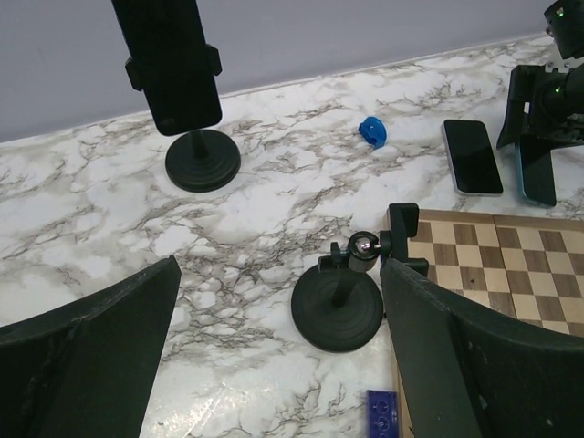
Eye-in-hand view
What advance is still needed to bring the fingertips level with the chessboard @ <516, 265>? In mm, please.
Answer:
165 millimeters
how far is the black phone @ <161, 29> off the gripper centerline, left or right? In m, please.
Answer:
0.114 meters left
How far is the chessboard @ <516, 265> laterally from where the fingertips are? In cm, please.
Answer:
28.7 centimeters right
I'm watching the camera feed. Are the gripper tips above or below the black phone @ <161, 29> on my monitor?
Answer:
below
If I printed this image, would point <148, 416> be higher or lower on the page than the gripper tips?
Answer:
lower
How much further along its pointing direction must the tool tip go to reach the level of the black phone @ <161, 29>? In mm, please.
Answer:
259 millimeters
